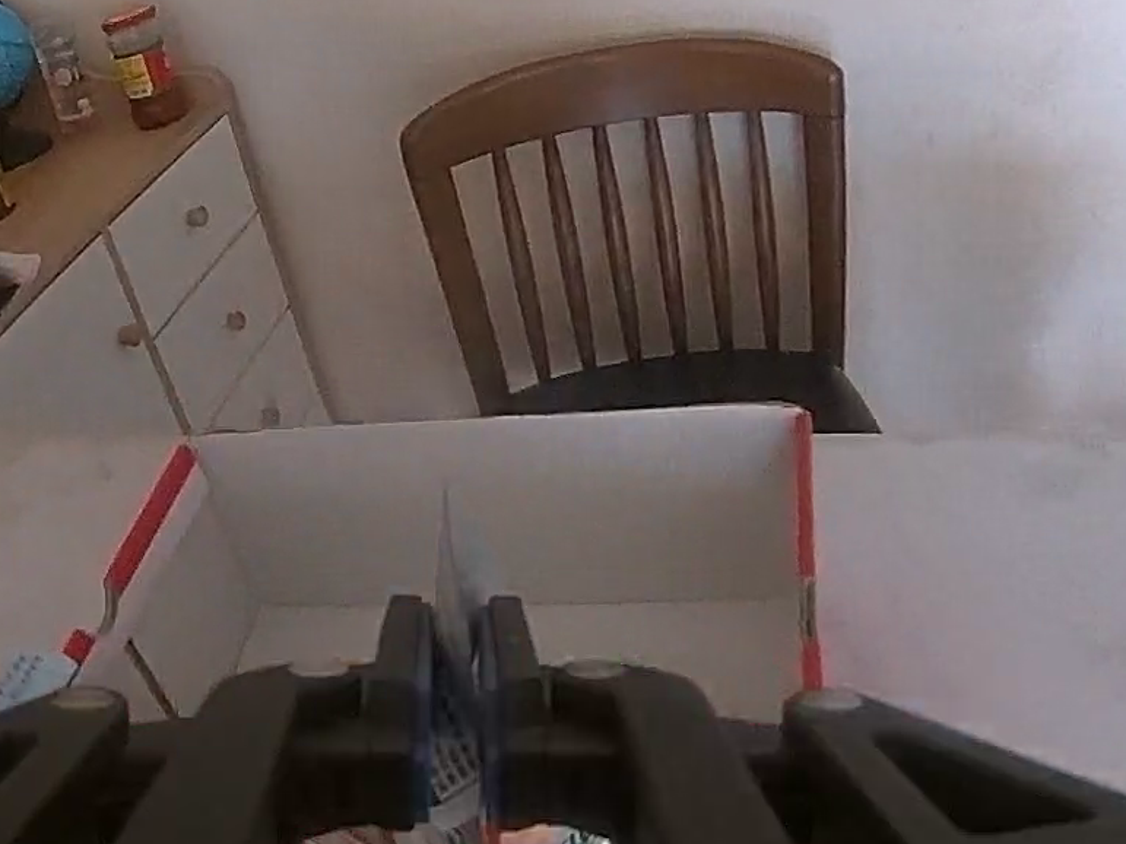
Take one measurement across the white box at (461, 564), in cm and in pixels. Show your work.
Actual span ≈ 29.9 cm
Endpoints: (110, 564), (811, 564)
Span in the image = 811 − 110 = 701 px
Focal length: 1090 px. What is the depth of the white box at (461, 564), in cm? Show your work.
Depth = focal length × actual span ÷ span in the image = 1090 × 29.9 ÷ 701 = 46.5 cm
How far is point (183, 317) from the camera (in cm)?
112.3
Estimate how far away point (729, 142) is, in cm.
108.6
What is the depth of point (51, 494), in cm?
66.7
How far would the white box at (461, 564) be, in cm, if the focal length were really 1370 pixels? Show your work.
Depth = focal length × actual span ÷ span in the image = 1370 × 29.9 ÷ 701 = 58.4 cm
